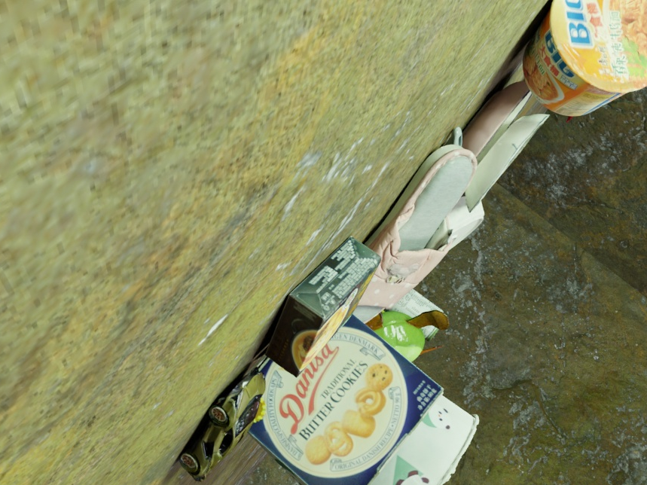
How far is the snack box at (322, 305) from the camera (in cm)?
70.6
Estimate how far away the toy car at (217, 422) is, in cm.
73.3
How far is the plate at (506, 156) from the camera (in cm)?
104.7
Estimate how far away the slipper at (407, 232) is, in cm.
84.5
